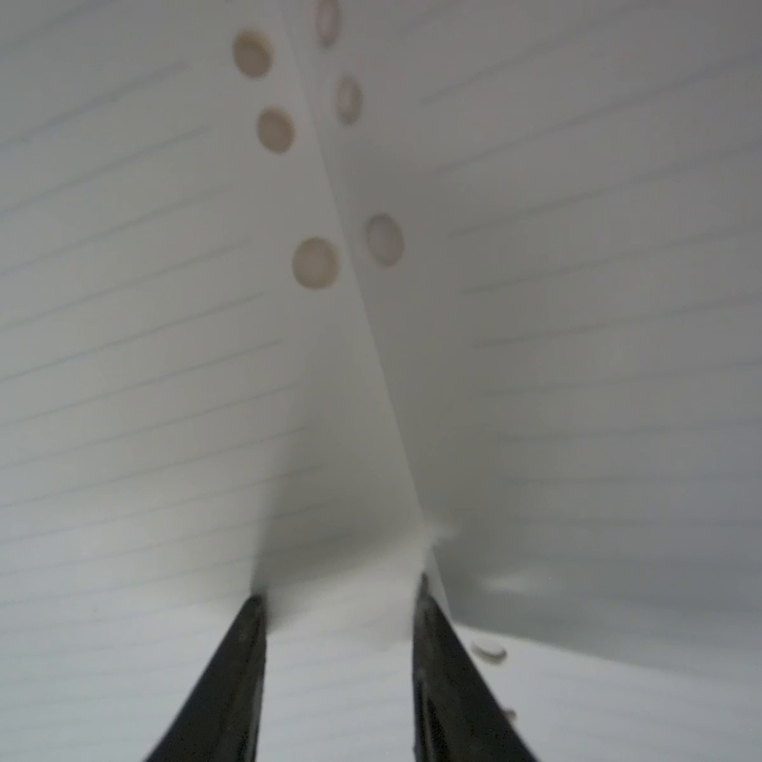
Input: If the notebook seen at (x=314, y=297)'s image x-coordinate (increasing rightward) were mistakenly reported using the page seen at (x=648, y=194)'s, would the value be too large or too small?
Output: Too large
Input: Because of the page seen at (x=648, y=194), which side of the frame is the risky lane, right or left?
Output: Right
